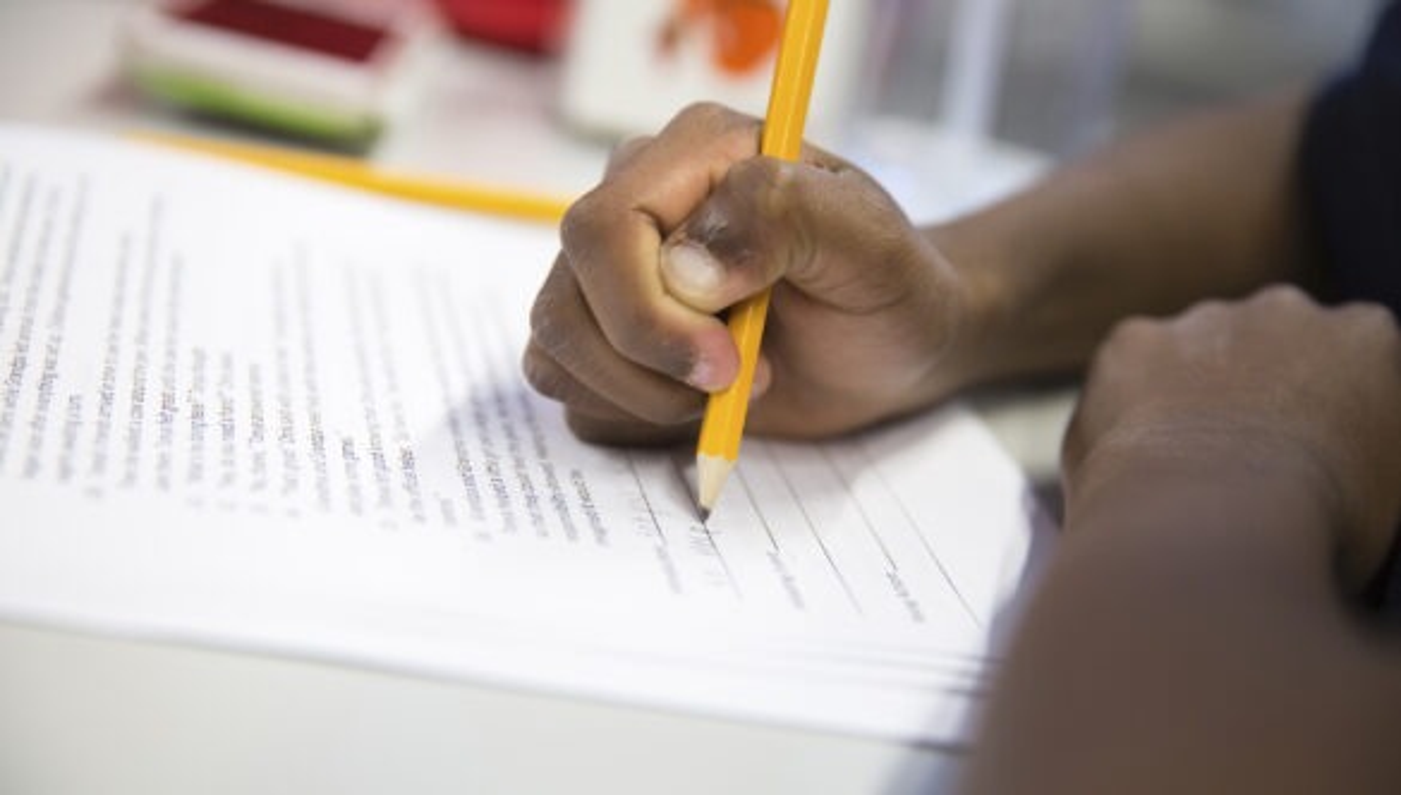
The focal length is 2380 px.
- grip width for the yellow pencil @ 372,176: 0.8 centimeters
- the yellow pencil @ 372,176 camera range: 75.9 centimeters
